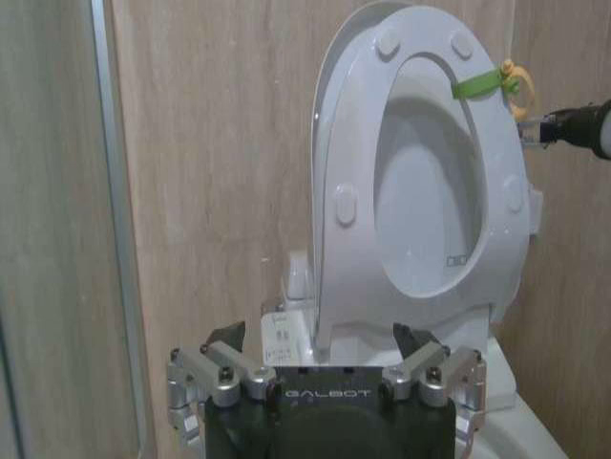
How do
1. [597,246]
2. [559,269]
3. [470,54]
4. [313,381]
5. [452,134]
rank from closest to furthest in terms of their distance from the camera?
[313,381], [470,54], [452,134], [597,246], [559,269]

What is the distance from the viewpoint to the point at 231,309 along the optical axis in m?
0.878

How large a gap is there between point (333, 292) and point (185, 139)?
536mm

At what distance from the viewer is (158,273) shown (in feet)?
2.753

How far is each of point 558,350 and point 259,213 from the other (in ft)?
2.783

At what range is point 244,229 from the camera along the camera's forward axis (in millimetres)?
864

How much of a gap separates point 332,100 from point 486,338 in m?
0.468

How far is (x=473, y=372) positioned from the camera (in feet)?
0.544

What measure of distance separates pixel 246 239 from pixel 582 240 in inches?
33.32

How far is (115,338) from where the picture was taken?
76.7 centimetres

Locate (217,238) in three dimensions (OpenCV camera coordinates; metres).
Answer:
(-0.251, 0.012, 0.855)

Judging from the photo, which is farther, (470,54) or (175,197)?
(175,197)

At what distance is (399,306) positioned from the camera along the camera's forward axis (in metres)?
0.551

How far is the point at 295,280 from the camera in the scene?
28.46 inches

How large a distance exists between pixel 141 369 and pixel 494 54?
46.80 inches

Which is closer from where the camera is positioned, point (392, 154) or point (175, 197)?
point (392, 154)

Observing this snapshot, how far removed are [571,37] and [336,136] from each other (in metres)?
0.693

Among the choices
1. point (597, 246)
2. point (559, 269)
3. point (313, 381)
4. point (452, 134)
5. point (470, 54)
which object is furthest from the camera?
point (559, 269)

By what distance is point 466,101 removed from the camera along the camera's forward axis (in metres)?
0.511

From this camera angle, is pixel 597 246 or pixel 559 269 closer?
pixel 597 246

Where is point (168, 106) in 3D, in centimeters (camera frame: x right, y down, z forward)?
(-36.1, -24.4, 79.8)

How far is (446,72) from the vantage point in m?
0.518

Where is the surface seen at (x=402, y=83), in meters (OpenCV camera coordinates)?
(0.171, -0.202, 0.558)
